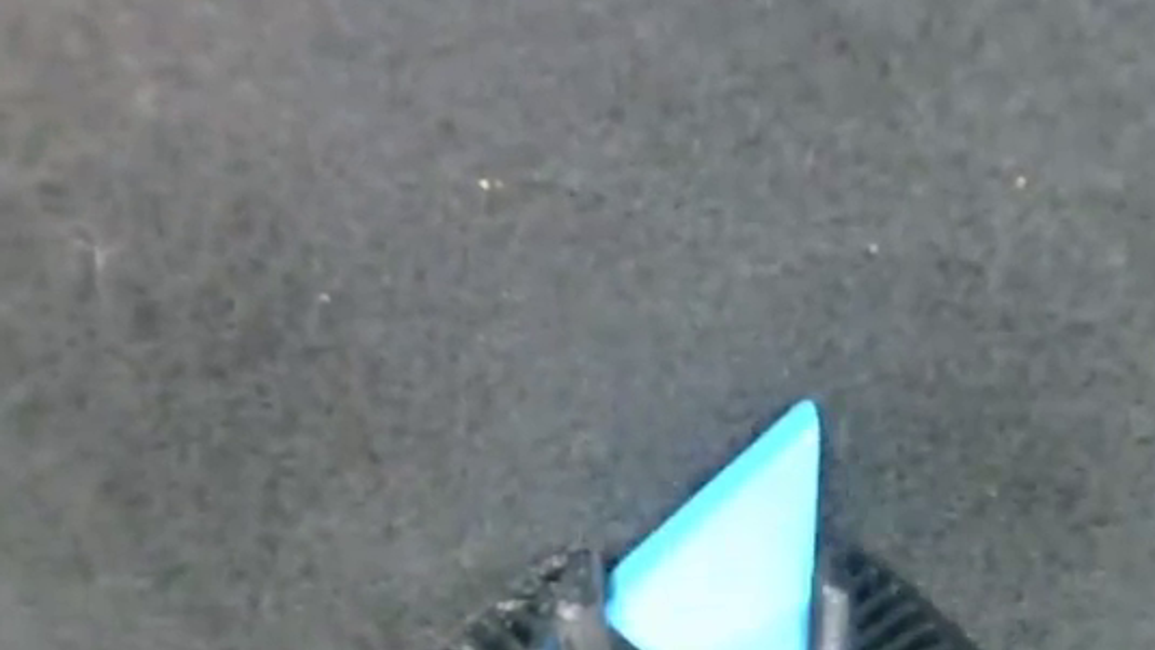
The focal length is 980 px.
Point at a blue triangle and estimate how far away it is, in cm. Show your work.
Position in the image: (713, 592)
Endpoints: (613, 573), (811, 583)
Apparent size = √((811 - 613)² + (583 - 573)²) = 198 px
Physical size ≈ 2.4 cm
Depth = focal length · physical size / apparent size = 980 · 2.4 / 198 = 11.9 cm
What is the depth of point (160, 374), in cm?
10.8
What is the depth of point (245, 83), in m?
0.094
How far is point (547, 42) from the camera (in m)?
0.094
